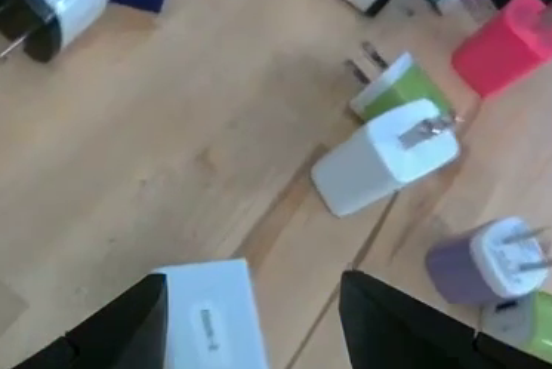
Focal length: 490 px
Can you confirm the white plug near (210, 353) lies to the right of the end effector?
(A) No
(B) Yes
A
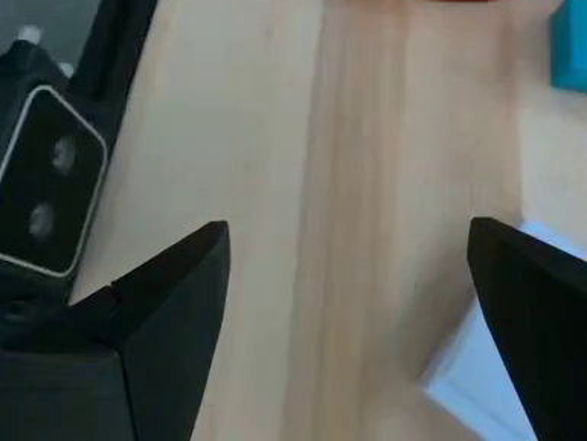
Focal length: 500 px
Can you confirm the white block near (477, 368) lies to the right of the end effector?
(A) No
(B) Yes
B
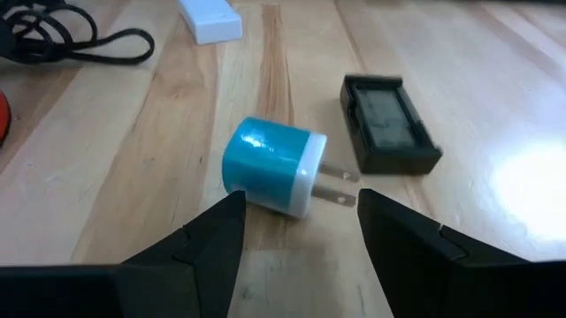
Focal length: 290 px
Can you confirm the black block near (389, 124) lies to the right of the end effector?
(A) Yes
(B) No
A
